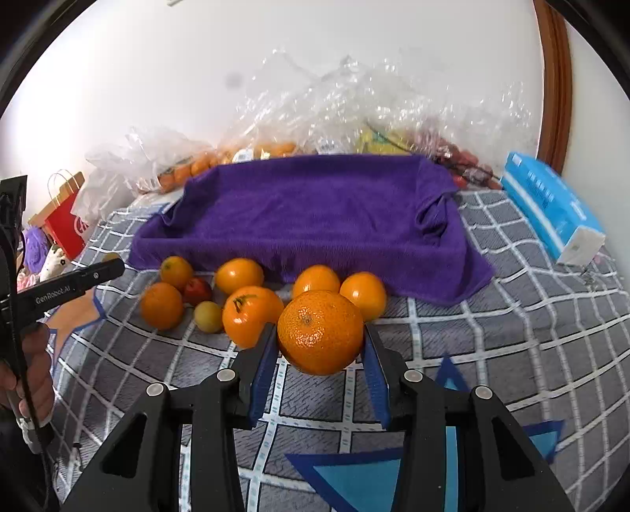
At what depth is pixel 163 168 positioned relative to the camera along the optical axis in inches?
14.03

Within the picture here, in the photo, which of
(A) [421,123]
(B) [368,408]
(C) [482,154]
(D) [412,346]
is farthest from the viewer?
(C) [482,154]

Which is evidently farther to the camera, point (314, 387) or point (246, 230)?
point (246, 230)

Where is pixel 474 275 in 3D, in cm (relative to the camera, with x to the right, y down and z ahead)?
(12.4, 0.6, 16.7)

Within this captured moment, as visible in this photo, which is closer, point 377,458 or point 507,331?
point 377,458

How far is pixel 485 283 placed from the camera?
0.163 meters

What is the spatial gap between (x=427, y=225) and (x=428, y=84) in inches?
13.78

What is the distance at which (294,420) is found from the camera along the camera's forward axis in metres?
0.118

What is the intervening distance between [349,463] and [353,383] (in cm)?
5.0

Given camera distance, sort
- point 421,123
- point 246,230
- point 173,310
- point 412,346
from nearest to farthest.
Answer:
1. point 412,346
2. point 173,310
3. point 246,230
4. point 421,123

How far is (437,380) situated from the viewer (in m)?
0.123

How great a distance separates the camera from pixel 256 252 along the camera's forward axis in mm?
185

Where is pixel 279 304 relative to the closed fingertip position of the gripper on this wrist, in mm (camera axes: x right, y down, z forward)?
(-27, -13, 24)

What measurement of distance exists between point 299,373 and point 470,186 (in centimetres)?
31.9

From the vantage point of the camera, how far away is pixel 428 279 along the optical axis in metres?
0.162

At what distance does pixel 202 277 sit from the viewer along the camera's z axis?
213mm

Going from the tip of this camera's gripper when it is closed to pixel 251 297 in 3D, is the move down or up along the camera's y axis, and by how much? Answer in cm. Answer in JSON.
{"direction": "up", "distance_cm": 1.9}

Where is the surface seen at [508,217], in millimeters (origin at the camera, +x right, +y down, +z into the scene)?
(220, -59, 216)

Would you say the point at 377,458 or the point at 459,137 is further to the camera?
the point at 459,137

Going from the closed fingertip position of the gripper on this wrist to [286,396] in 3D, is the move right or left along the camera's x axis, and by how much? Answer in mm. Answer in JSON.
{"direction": "left", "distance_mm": 21}

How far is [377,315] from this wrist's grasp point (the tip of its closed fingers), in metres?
0.044

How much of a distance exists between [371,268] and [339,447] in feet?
0.392

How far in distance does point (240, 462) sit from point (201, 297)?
133mm

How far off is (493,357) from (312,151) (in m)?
0.356

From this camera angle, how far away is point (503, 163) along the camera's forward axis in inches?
13.08

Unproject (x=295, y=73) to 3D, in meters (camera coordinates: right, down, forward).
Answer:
(-0.041, -0.325, 0.308)

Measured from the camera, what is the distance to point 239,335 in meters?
0.140
